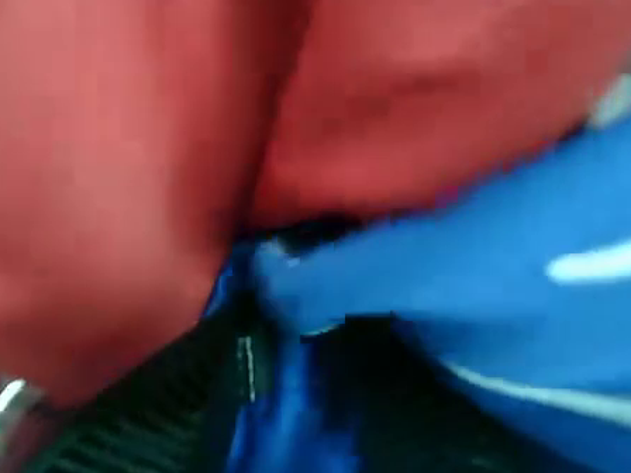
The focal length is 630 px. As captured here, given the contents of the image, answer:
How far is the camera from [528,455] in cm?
9.0

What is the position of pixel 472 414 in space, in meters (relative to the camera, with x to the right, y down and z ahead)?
(0.023, 0.027, 0.096)

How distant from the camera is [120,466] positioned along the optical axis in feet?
0.283

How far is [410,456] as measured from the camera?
3.46 inches

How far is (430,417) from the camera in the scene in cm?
9.5

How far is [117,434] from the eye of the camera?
0.091 metres

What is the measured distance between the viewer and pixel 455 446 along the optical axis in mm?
90

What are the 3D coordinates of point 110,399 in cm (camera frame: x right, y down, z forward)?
(-3.1, 2.5, 9.7)

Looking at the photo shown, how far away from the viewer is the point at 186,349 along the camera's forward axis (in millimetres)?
110

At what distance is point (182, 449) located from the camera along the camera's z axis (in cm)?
9.1

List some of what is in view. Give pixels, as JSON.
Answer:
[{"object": "red shirt", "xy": [61, 145]}, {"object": "blue shirt", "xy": [582, 301]}]
